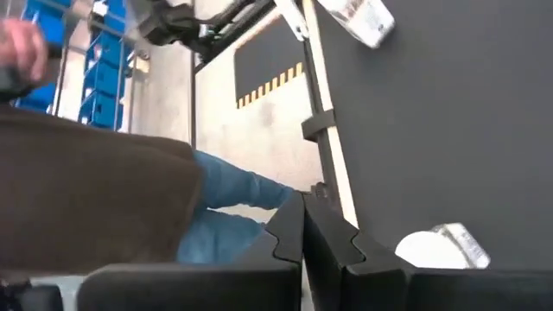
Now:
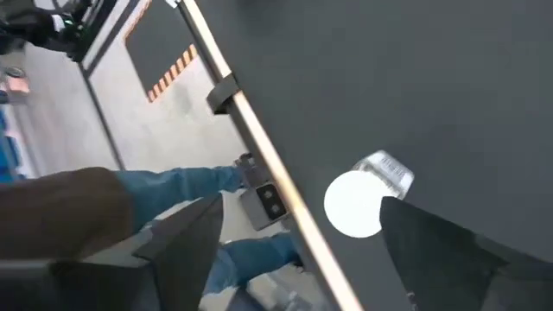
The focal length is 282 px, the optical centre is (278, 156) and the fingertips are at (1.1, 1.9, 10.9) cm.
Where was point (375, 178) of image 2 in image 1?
[452, 246]
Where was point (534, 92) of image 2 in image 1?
out of view
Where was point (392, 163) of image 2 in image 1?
[470, 240]
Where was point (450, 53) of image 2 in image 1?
out of view
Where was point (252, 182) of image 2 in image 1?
[322, 209]
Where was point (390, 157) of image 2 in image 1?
[469, 234]
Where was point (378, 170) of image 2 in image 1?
[456, 240]
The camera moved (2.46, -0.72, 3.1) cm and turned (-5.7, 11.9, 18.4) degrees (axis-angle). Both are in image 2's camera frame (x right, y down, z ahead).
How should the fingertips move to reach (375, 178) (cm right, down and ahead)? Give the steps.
Match in image 1: (452, 246)
Lens distortion: small, but the point shifts too little to triangulate reliably
Depth by eye ≈ 18.9 cm
Right of the camera = (x − centre x) × depth / focal length = (375 − 278) × 18.9 / 282 = 6.5 cm
Down from the camera = (y − centre y) × depth / focal length = (178 − 156) × 18.9 / 282 = 1.5 cm
Offset = (right, down, depth) − fingertips = (6.5, 1.5, 18.9) − (1.1, 1.9, 10.9) = (5.4, -0.4, 8.0) cm
Between the fingers? no
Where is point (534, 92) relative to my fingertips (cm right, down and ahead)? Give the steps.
Match in image 1: out of view, so can't triangulate
Depth by eye ≈ 21.6 cm
Right of the camera ≈ 19.9 cm
Down from the camera ≈ -5.0 cm
Offset = (right, down, depth) − fingertips = (19.9, -5.0, 21.6) − (1.1, 1.9, 10.9) = (18.8, -6.9, 10.7) cm
Between the fingers? no
